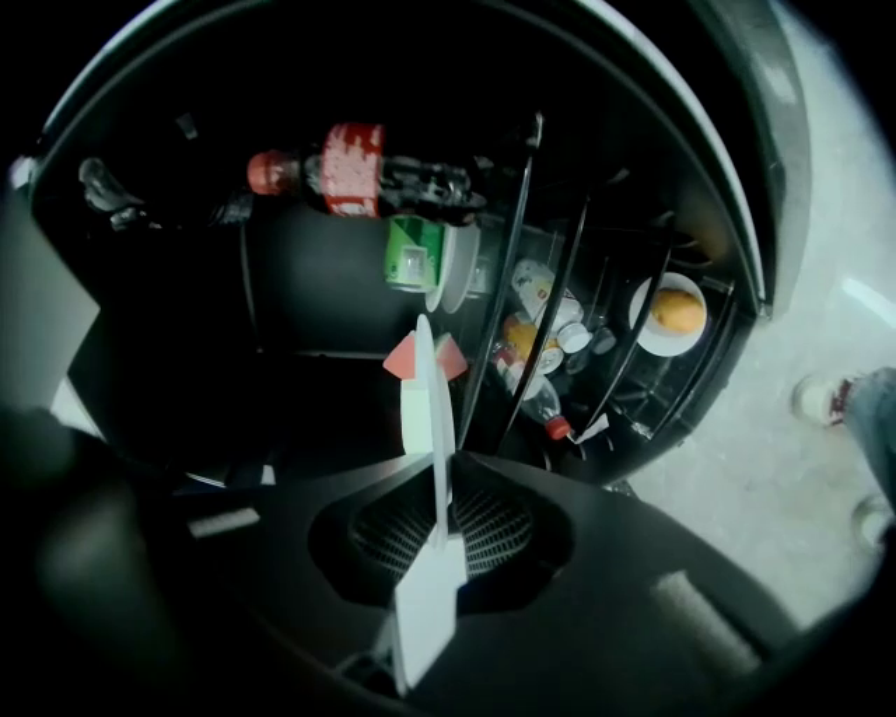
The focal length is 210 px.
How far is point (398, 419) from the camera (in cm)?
27.4
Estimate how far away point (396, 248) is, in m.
0.206
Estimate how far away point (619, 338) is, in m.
0.256
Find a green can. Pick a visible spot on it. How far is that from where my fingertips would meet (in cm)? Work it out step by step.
Where the fingertips would meet: at (435, 453), depth ≈ 10.7 cm
Green can: at (415, 240), depth ≈ 20.5 cm
Forward = object depth - fingertip depth = 20.5 - 10.7 = 9.8 cm
Right of the fingertips ≈ -2.9 cm
Down from the fingertips ≈ -17.2 cm
Distance = sqrt(forward^2 + right^2 + down^2) = sqrt(9.8^2 + (-2.9)^2 + (-17.2)^2) = 20.0 cm
